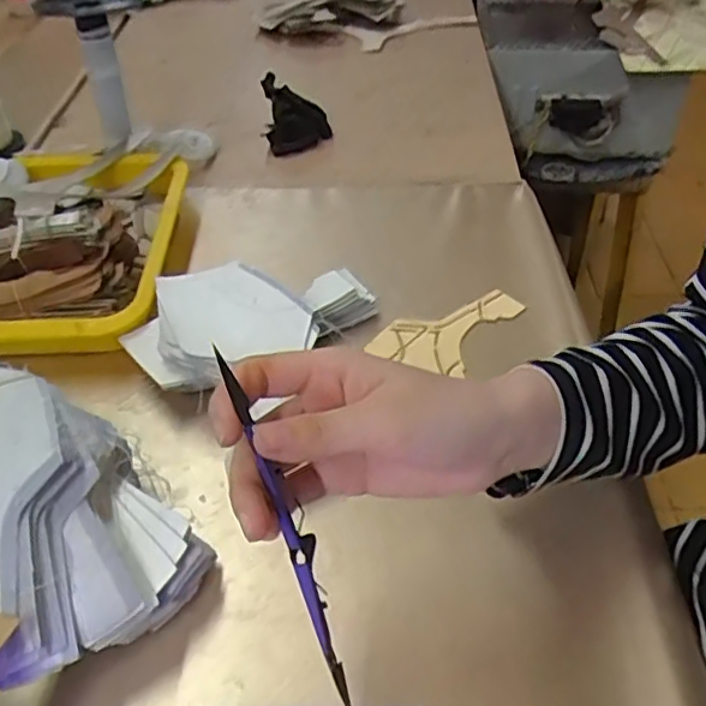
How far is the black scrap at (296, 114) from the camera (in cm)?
76.5
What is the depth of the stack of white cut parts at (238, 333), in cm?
51.9
